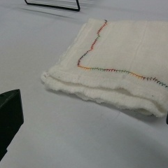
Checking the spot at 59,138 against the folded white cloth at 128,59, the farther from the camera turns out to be the folded white cloth at 128,59.
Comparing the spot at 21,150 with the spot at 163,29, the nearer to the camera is the spot at 21,150.
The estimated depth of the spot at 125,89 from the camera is 0.151 meters.
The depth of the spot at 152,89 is 0.144 meters.
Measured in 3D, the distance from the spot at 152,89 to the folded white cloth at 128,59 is 0.046 meters.
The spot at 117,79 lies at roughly 0.160 meters from the camera.
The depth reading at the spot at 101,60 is 0.183 meters.
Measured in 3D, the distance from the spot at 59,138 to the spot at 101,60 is 0.100 meters.
